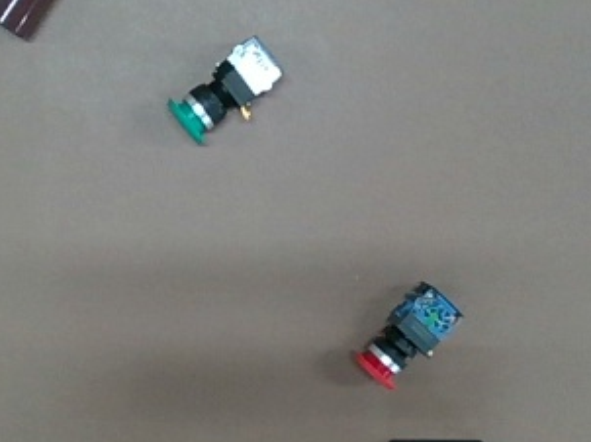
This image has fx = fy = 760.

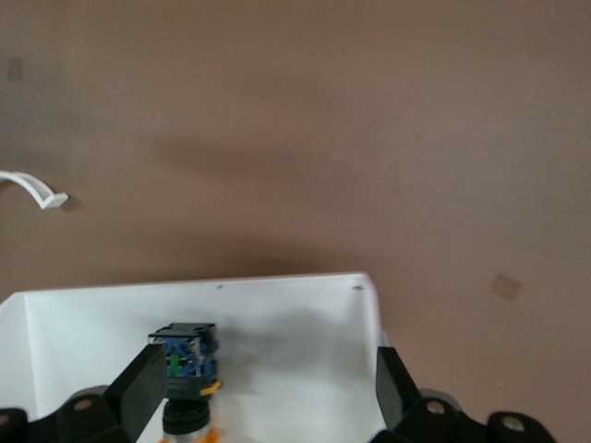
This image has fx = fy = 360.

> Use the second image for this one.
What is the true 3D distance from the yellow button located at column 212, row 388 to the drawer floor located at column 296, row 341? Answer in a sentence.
I get 6.4 cm.
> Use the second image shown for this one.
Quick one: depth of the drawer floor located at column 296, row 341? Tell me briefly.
Roughly 24.1 cm from the viewpoint.
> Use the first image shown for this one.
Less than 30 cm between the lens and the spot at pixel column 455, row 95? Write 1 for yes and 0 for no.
0
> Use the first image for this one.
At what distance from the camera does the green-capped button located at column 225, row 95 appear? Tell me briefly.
52.3 cm, roughly.
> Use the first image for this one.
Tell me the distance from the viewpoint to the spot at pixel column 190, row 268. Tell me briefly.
55.7 cm or so.
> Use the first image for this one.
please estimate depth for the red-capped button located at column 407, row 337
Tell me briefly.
Roughly 55.2 cm from the viewpoint.
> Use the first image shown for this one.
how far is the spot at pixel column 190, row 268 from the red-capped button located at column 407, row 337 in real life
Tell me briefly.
Around 16.6 cm, point to point.
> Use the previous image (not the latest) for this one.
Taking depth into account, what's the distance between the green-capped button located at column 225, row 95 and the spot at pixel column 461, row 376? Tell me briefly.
Around 27.7 cm.
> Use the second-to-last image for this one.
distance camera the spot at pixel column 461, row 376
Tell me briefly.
Depth: 58.8 cm.
